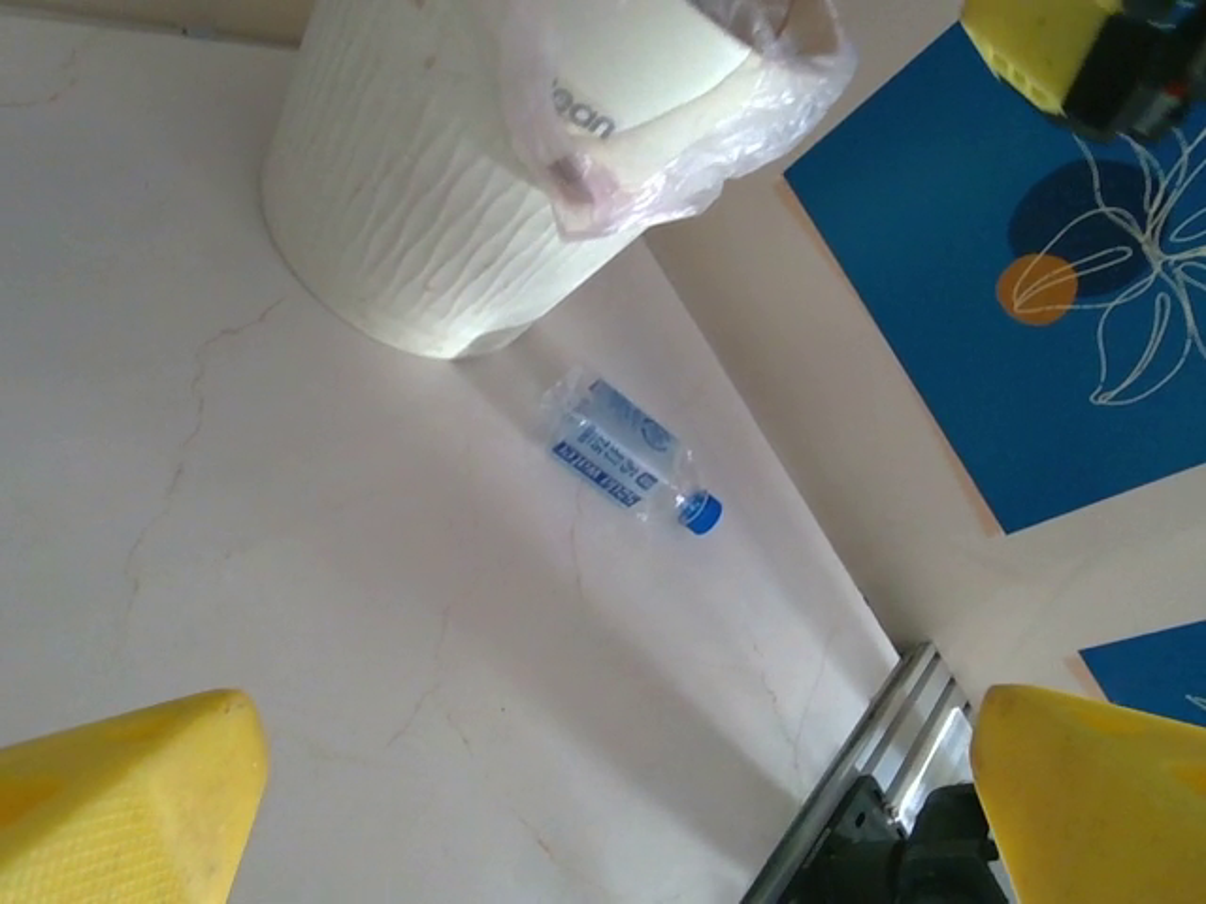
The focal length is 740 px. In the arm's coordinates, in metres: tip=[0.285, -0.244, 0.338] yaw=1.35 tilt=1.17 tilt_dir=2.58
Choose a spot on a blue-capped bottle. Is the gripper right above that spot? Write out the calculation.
Blue-capped bottle: at (600, 434)
Going straight down, the gripper lands at: (143, 892)
Error right in the picture ≈ 0.192 m
Error up in the picture ≈ 0.284 m
Picture right, in the arm's axes = (cos(yaw), sin(yaw)) = (cos(1.35), sin(1.35)) = (0.219, 0.976)
Picture up, in the arm's axes = (-sin(yaw), cos(yaw)) = (-0.976, 0.219)
Move = error right × picture right + error up × picture up = 0.192 × (0.219, 0.976) + 0.284 × (-0.976, 0.219) = (-0.235, 0.250) m
Target = tip + move = (0.285, -0.244) + (-0.235, 0.250) = (0.050, 0.006) m
Length of the move = √((-0.235)² + 0.250²) = 0.343 m
Lined up (within 0.02 m)? 0.343 ≥ 0.02, so no
